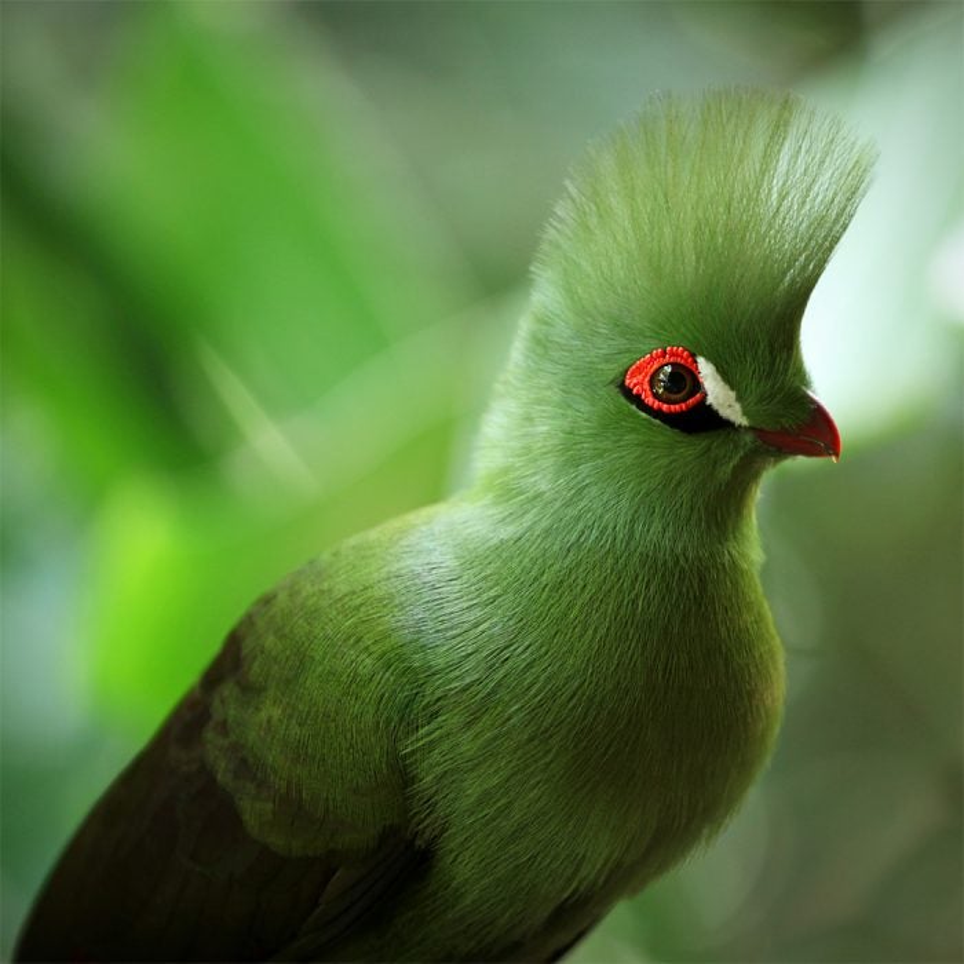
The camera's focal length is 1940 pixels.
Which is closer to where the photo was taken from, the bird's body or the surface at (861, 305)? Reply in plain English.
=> Of the bird's body and the surface at (861, 305), the shallower in depth is the bird's body.
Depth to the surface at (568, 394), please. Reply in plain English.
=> The distance between the lens and the surface at (568, 394) is 40.5 centimetres.
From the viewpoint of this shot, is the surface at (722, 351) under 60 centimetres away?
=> yes
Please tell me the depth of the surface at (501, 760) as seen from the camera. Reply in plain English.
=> The surface at (501, 760) sits 39.7 centimetres from the camera.
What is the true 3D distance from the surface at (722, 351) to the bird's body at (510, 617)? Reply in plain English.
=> Straight-line distance, the surface at (722, 351) to the bird's body at (510, 617): 7.1 centimetres.
